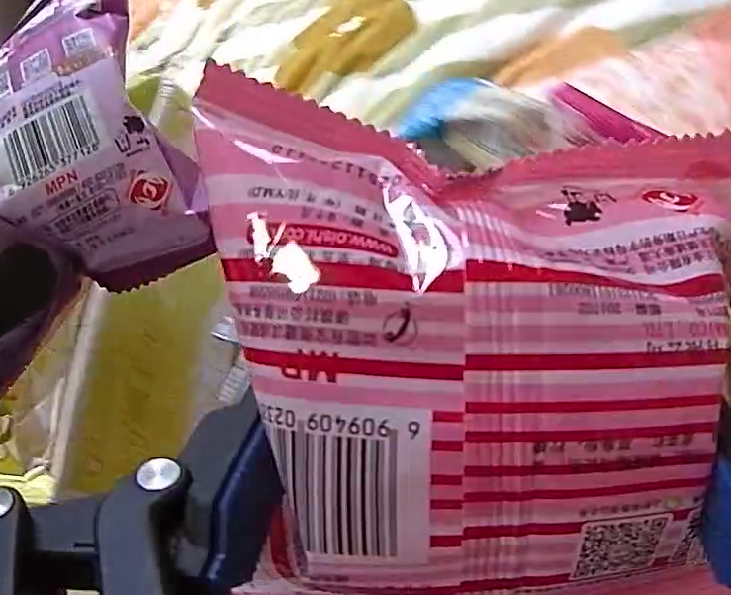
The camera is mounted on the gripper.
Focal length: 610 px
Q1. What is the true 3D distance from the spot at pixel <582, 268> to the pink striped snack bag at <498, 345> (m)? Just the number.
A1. 0.018

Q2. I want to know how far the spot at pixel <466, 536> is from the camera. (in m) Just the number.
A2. 0.097

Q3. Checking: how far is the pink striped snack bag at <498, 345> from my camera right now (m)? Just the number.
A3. 0.091

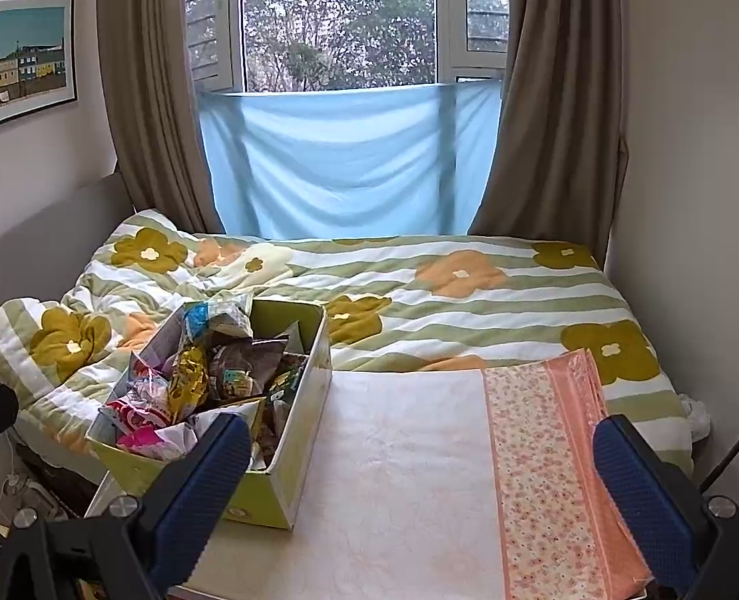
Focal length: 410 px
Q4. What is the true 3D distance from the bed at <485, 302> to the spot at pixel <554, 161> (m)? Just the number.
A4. 0.686

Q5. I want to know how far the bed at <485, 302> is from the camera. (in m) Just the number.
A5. 1.139

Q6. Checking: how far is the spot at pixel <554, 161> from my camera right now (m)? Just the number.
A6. 1.369

